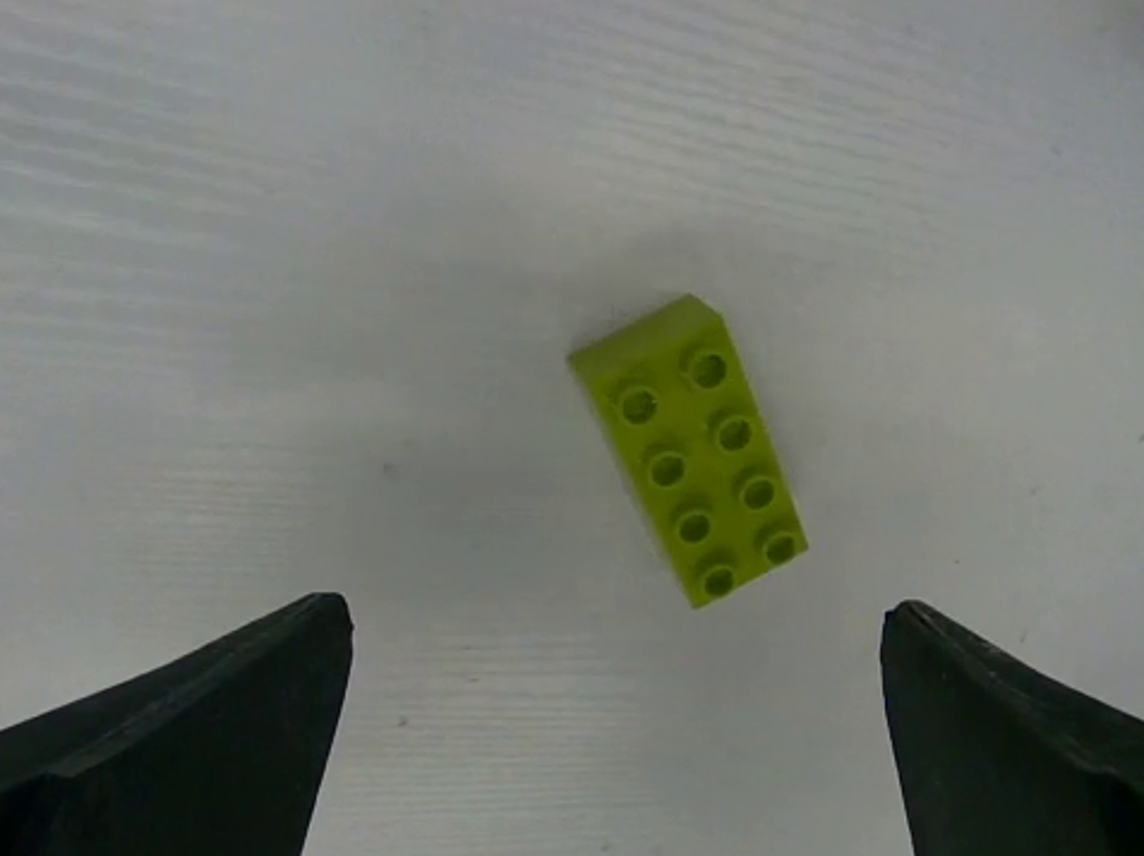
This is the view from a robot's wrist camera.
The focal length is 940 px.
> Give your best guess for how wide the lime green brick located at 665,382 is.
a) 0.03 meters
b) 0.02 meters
a
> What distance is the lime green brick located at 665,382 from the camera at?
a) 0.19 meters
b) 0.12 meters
a
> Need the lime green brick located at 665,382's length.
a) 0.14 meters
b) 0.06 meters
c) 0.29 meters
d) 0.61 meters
b
